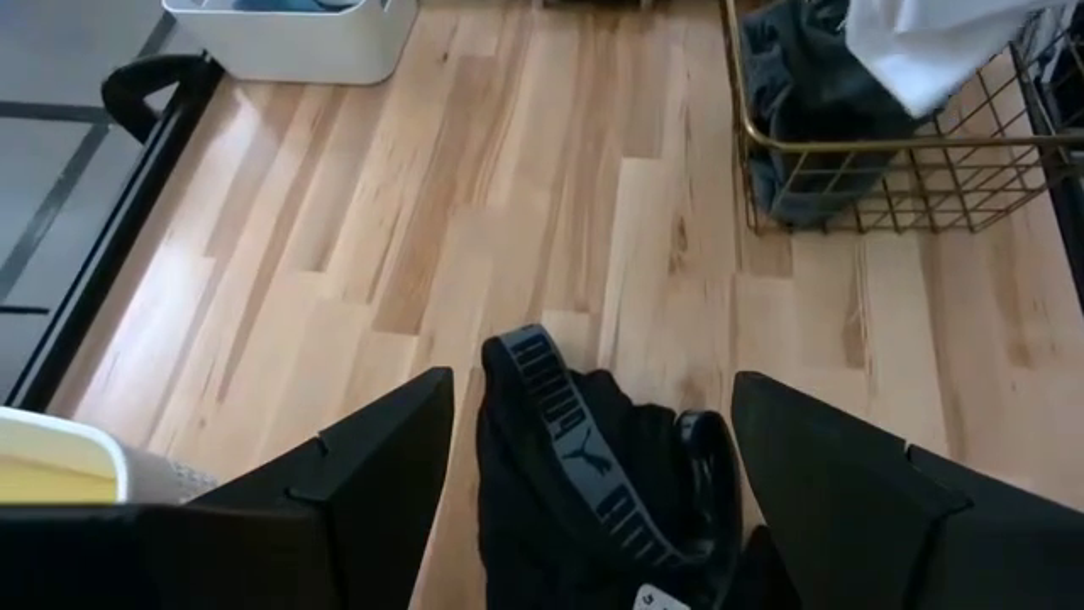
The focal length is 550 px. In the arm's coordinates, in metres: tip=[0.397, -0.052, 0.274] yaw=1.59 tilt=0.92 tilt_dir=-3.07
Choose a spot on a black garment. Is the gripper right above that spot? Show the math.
Black garment: pixel (559, 566)
Going straight down, the gripper lands at: (592, 563)
Error right in the picture: about -0.019 m
Error up in the picture: about -0.001 m
Picture right, in the arm's axes = (cos(yaw), sin(yaw)) = (cos(1.59), sin(1.59)) = (-0.019, 1.000)
Picture up, in the arm's axes = (-sin(yaw), cos(yaw)) = (-1.000, -0.019)
Move = error right * picture right + error up * picture up = -0.019 * (-0.019, 1.000) + (-0.001) * (-1.000, -0.019) = (0.001, -0.019) m
Goal = tip + move = (0.397, -0.052) + (0.001, -0.019) = (0.398, -0.071) m
Distance to move = sqrt(0.001^2 + (-0.019)^2) = 0.019 m
Lined up (within 0.02 m)? 0.019 < 0.02, so yes
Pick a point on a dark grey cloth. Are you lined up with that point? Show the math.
Dark grey cloth: pixel (818, 100)
Going straight down, the gripper lands at: (592, 563)
Error right in the picture: about 0.165 m
Error up in the picture: about 0.278 m
Picture right, in the arm's axes = (cos(yaw), sin(yaw)) = (cos(1.59), sin(1.59)) = (-0.019, 1.000)
Picture up, in the arm's axes = (-sin(yaw), cos(yaw)) = (-1.000, -0.019)
Move = error right * picture right + error up * picture up = 0.165 * (-0.019, 1.000) + 0.278 * (-1.000, -0.019) = (-0.281, 0.160) m
Goal = tip + move = (0.397, -0.052) + (-0.281, 0.160) = (0.116, 0.108) m
Distance to move = sqrt((-0.281)^2 + 0.160^2) = 0.323 m
Lined up (within 0.02 m)? 0.323 >= 0.02, so no
